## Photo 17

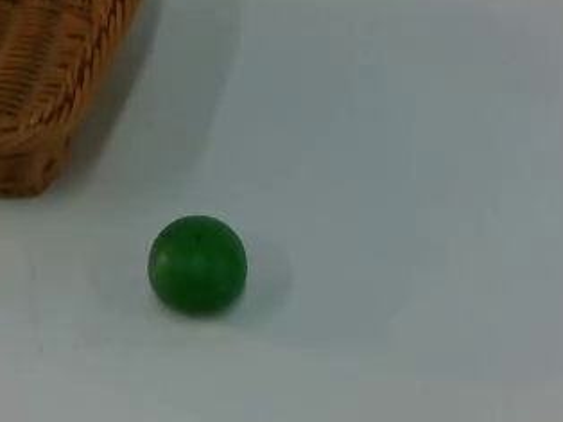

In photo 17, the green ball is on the left.
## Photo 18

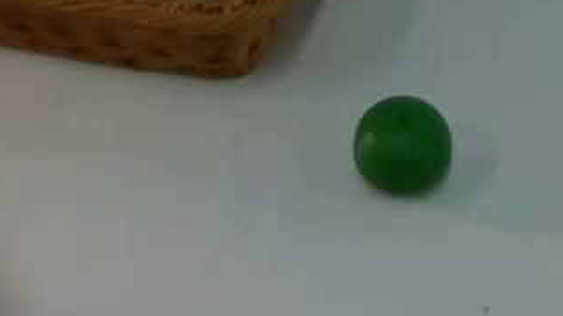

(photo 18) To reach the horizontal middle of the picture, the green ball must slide left.
